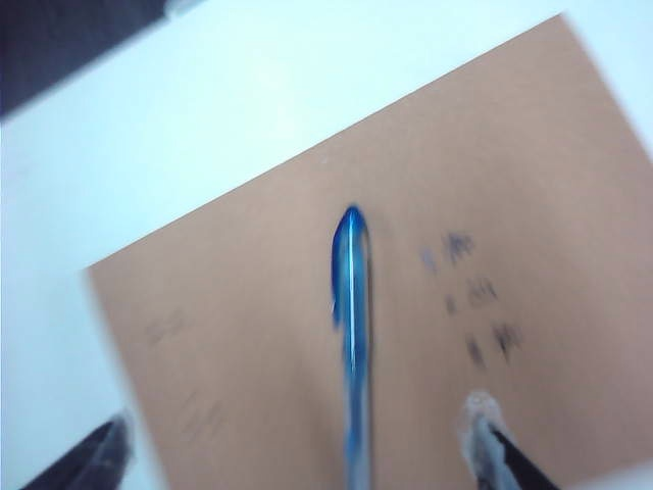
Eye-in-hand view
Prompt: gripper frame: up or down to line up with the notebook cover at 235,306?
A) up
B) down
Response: B) down

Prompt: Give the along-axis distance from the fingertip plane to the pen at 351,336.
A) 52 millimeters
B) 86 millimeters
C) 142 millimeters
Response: B) 86 millimeters

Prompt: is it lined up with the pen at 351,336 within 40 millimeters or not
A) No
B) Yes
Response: A) No

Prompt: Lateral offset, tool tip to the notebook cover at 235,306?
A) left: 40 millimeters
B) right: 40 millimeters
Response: A) left: 40 millimeters

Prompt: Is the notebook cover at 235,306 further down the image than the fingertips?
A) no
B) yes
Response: A) no

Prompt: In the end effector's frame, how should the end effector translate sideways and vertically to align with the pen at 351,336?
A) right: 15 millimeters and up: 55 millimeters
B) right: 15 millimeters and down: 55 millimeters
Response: B) right: 15 millimeters and down: 55 millimeters

